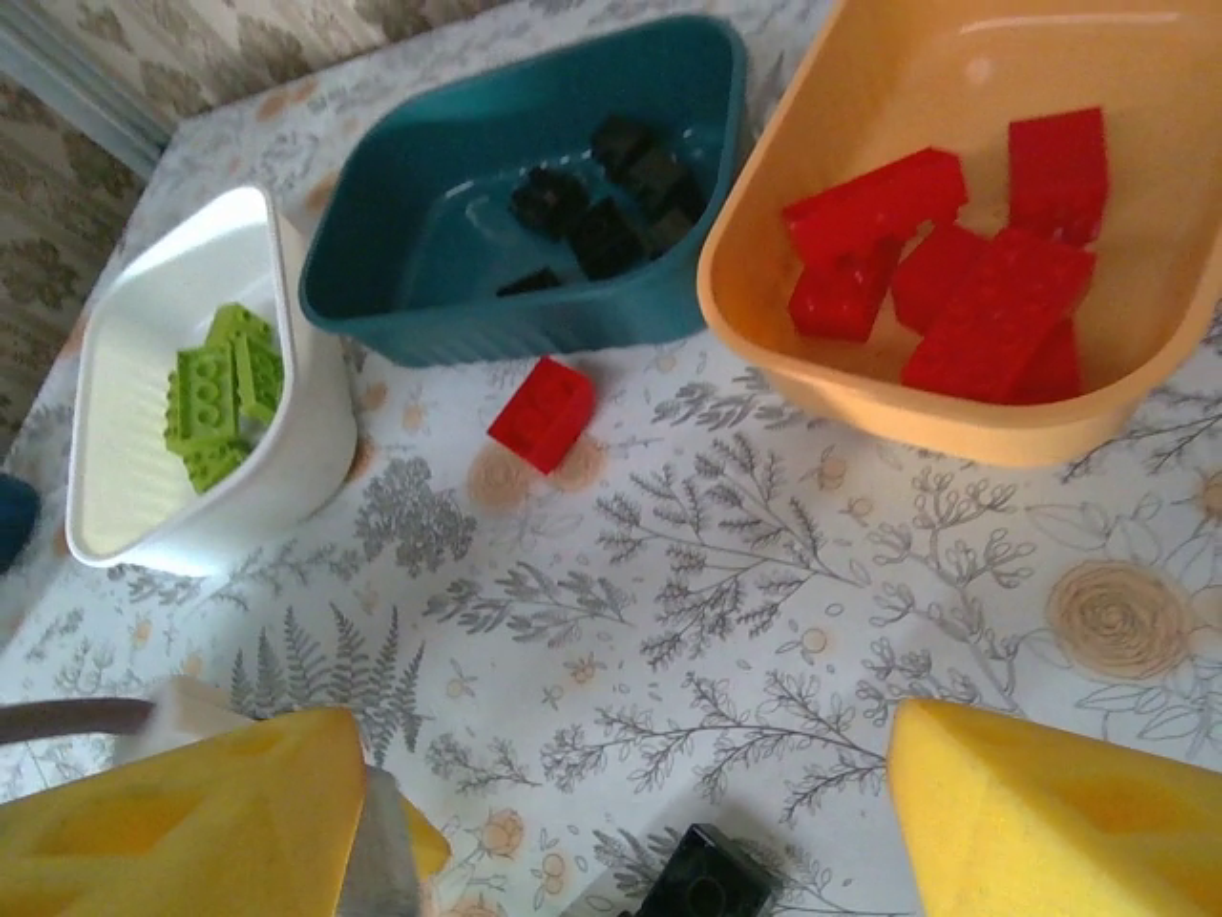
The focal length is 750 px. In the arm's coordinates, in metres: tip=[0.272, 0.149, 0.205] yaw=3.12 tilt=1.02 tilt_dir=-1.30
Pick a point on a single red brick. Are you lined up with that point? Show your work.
Single red brick: at (545, 413)
Where the gripper would land if it went straight down: (872, 822)
Error right in the picture ≈ -0.113 m
Error up in the picture ≈ 0.176 m
Picture right, in the arm's axes = (cos(yaw), sin(yaw)) = (cos(3.12), sin(3.12)) = (-1.000, 0.022)
Picture up, in the arm's axes = (-sin(yaw), cos(yaw)) = (-0.022, -1.000)
Move = error right × picture right + error up × picture up = -0.113 × (-1.000, 0.022) + 0.176 × (-0.022, -1.000) = (0.109, -0.178) m
Target = tip + move = (0.272, 0.149) + (0.109, -0.178) = (0.381, -0.029) m
Length of the move = √(0.109² + (-0.178)²) = 0.209 m
Lined up (within 0.02 m)? 0.209 ≥ 0.02, so no
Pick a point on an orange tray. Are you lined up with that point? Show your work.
Orange tray: at (917, 409)
Where the gripper would land if it went straight down: (872, 822)
Error right in the picture ≈ 0.044 m
Error up in the picture ≈ 0.109 m
Picture right, in the arm's axes = (cos(yaw), sin(yaw)) = (cos(3.12), sin(3.12)) = (-1.000, 0.022)
Picture up, in the arm's axes = (-sin(yaw), cos(yaw)) = (-0.022, -1.000)
Move = error right × picture right + error up × picture up = 0.044 × (-1.000, 0.022) + 0.109 × (-0.022, -1.000) = (-0.046, -0.108) m
Target = tip + move = (0.272, 0.149) + (-0.046, -0.108) = (0.226, 0.041) m
Length of the move = √((-0.046)² + (-0.108)²) = 0.117 m
Lined up (within 0.02 m)? 0.117 ≥ 0.02, so no
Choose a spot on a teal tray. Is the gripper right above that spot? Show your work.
Teal tray: at (499, 308)
Where the gripper would land if it went straight down: (872, 822)
Error right in the picture ≈ -0.111 m
Error up in the picture ≈ 0.205 m
Picture right, in the arm's axes = (cos(yaw), sin(yaw)) = (cos(3.12), sin(3.12)) = (-1.000, 0.022)
Picture up, in the arm's axes = (-sin(yaw), cos(yaw)) = (-0.022, -1.000)
Move = error right × picture right + error up × picture up = -0.111 × (-1.000, 0.022) + 0.205 × (-0.022, -1.000) = (0.106, -0.207) m
Target = tip + move = (0.272, 0.149) + (0.106, -0.207) = (0.378, -0.058) m
Length of the move = √(0.106² + (-0.207)²) = 0.233 m
Lined up (within 0.02 m)? 0.233 ≥ 0.02, so no
